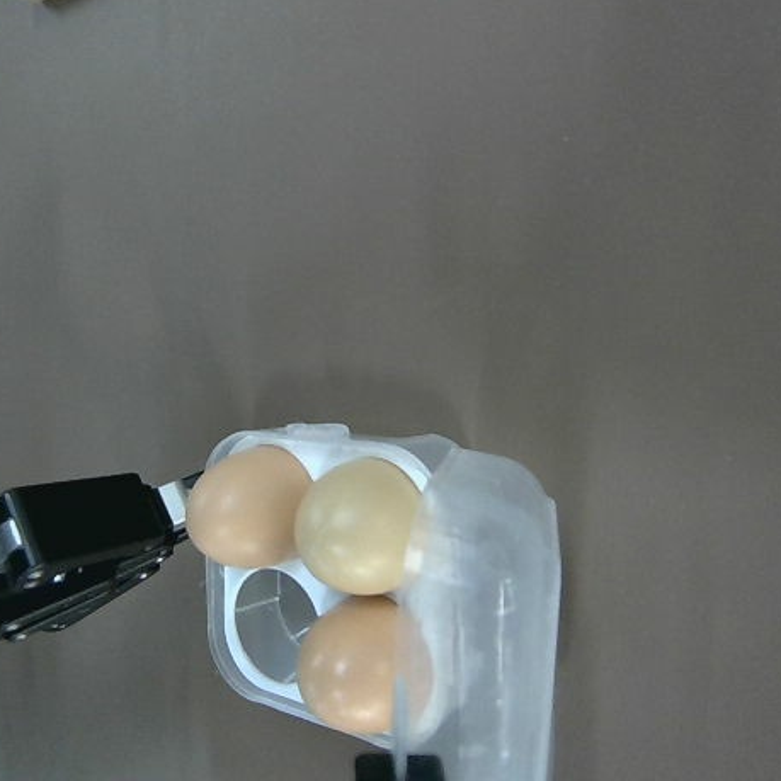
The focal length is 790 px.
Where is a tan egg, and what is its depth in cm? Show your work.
Pixel: (244, 501)
Edges: (233, 566), (258, 446)
Size in the image = sqrt((258 - 233)^2 + (566 - 446)^2) = 123 px
Real size ≈ 4.1 cm
Depth = focal length * real size / size in the image = 790 * 4.1 / 123 = 26.3 cm
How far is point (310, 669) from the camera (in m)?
0.24
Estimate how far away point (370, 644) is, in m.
0.24
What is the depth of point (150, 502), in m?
0.29
